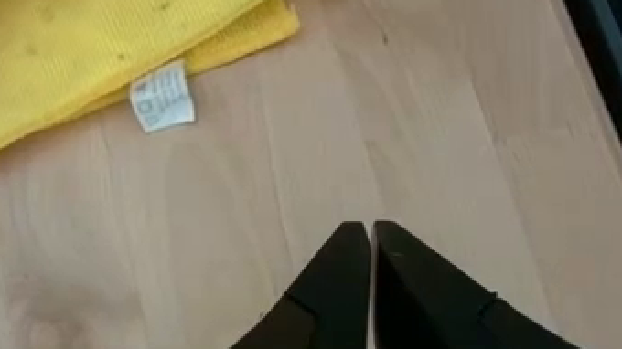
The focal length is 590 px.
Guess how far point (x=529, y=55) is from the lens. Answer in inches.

9.3

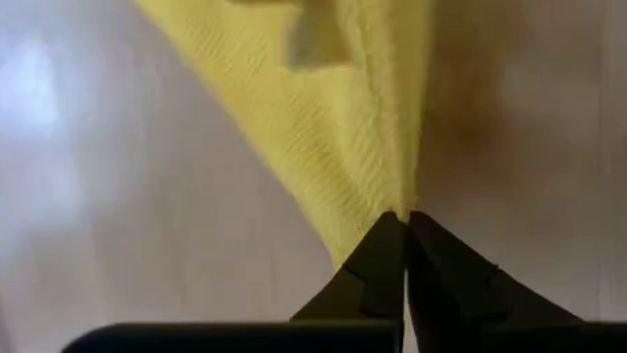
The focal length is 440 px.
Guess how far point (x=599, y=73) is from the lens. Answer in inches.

3.3

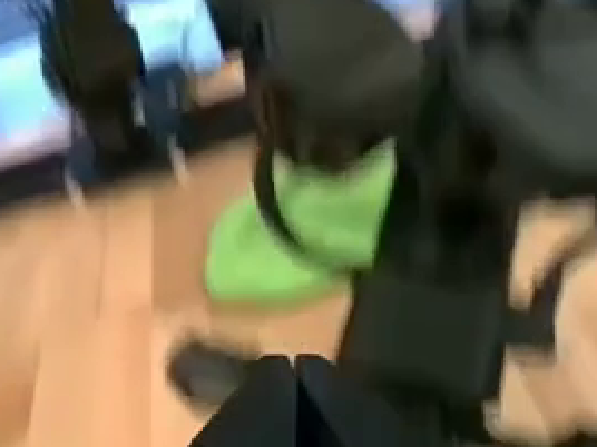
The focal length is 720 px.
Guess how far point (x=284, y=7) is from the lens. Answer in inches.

12.7

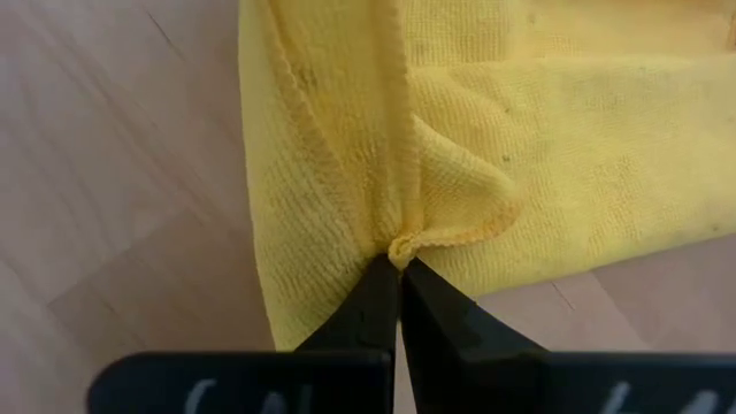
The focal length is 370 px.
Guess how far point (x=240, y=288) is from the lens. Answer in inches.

4.3

